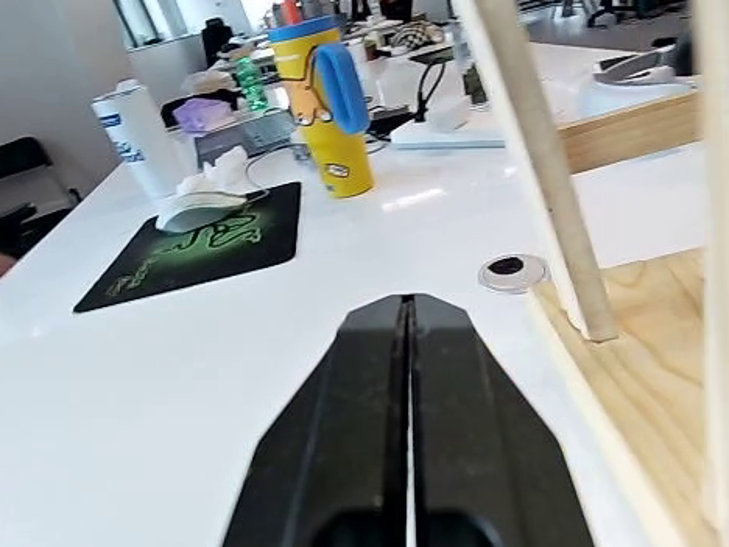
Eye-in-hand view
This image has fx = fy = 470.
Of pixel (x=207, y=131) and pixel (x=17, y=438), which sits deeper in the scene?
pixel (x=207, y=131)
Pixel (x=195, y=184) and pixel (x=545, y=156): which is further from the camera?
pixel (x=195, y=184)
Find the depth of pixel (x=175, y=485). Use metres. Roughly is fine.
about 0.28 meters
